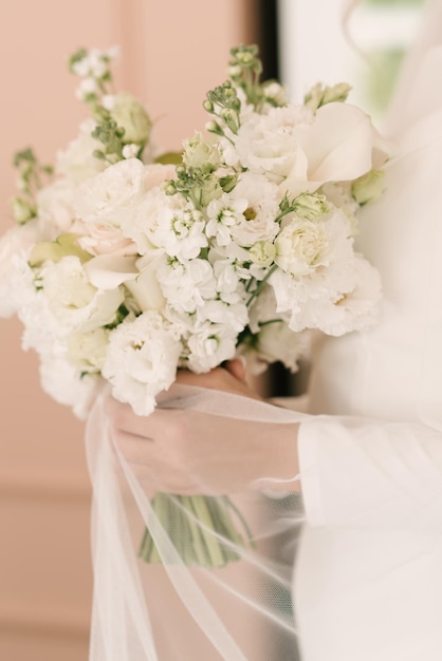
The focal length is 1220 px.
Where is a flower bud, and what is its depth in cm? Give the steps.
Position in the image: (131, 118)
Edge pixels: (118, 94), (143, 143)
Apparent size = √((143 − 118)² + (143 − 94)²) = 55 px
True size ≈ 3.8 cm
Distance = focal length × true size ÷ apparent size = 1220 × 3.8 ÷ 55 = 84.3 cm
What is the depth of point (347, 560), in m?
0.785
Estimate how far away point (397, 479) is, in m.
0.730
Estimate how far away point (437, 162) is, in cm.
77.2
